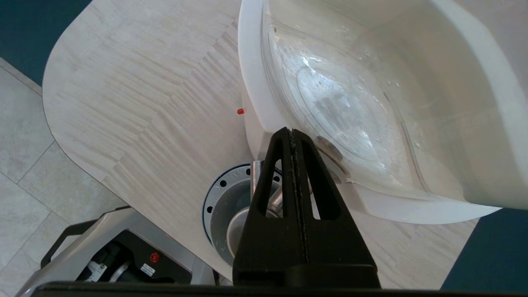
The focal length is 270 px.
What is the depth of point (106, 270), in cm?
85.8
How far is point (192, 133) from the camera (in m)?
0.38
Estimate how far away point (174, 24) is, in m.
0.40
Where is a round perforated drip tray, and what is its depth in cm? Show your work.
Position in the image: (228, 199)
Edge pixels: (214, 247), (238, 166)
Size in pixels = √((238 - 214)² + (247 - 166)²) = 84 px
Actual size ≈ 9.9 cm
Depth = focal length × actual size / size in pixels = 270 × 9.9 / 84 = 31.8 cm
